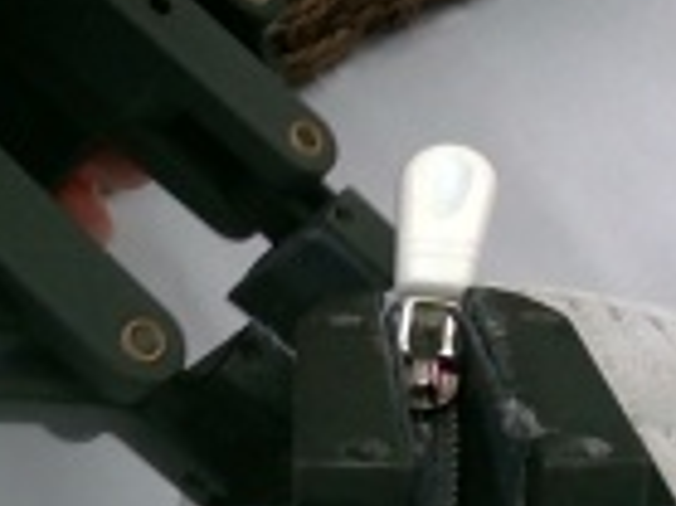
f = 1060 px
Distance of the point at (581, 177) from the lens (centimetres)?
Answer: around 23.5 cm
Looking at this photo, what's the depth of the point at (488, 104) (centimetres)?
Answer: around 25.4 cm
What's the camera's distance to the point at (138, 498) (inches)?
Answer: around 8.2 in
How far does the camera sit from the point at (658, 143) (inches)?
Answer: around 9.3 in
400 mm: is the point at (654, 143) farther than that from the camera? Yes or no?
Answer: no
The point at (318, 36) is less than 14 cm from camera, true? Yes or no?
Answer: no
